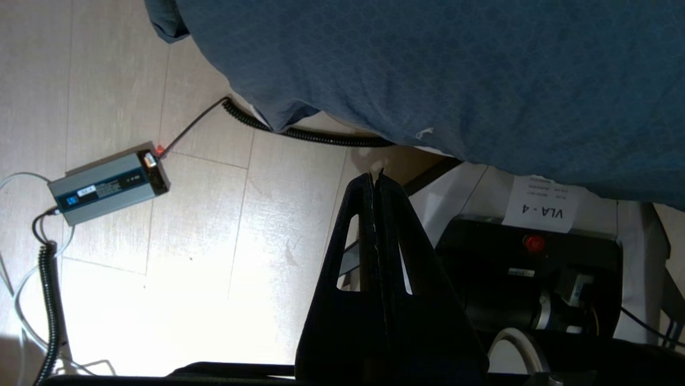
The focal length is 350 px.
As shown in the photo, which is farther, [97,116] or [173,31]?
[97,116]

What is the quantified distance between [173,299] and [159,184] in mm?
287

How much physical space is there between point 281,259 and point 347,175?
9.67 inches

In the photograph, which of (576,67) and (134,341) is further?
(134,341)

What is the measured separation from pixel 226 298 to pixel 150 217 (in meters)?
0.253

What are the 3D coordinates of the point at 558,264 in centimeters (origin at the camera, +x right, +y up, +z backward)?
(32.9, -9.6, -51.2)

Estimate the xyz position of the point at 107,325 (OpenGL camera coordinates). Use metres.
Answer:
(-0.572, -0.311, -0.867)

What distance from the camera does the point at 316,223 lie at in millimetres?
756

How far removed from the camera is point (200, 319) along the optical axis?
0.853 m

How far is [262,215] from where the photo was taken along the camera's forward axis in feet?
2.465

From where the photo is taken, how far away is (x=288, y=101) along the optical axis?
261mm

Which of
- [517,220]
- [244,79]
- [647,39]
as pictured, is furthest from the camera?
[517,220]

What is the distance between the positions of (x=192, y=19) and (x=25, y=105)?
67.1 cm

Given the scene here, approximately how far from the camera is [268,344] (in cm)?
87.7

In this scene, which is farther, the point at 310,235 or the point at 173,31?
the point at 310,235

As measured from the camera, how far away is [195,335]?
0.872 meters

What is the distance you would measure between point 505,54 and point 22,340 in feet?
3.993

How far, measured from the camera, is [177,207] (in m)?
0.751

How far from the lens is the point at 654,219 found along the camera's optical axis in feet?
1.595

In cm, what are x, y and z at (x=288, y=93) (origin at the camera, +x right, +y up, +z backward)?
(-3.4, 7.4, -24.2)

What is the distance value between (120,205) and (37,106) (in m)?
0.233

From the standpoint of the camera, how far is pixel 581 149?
194 mm

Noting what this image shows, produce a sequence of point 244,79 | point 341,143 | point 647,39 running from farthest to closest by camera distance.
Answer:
point 341,143 → point 244,79 → point 647,39
